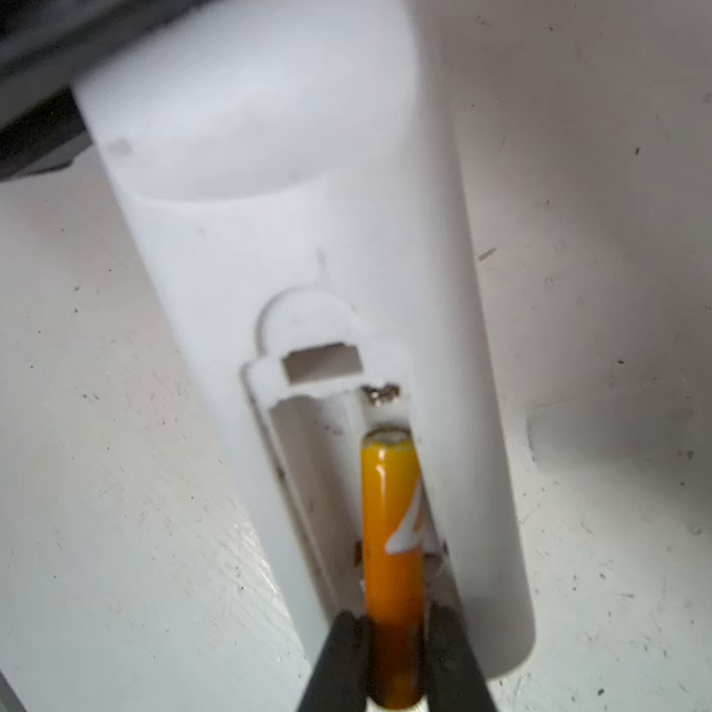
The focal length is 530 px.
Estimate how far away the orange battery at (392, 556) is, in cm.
8.3
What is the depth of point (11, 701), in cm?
25.3
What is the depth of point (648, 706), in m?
0.19
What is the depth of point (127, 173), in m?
0.07
